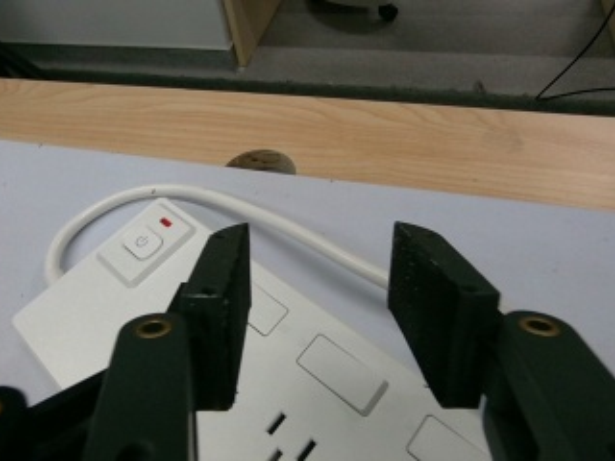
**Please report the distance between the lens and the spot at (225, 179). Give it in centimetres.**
About 23.9 centimetres.

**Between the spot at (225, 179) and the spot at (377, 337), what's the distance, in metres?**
About 0.124 metres.

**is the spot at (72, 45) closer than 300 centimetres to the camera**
Yep.

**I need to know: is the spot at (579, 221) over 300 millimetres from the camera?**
Nope.

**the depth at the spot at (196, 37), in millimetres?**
About 1364 millimetres.

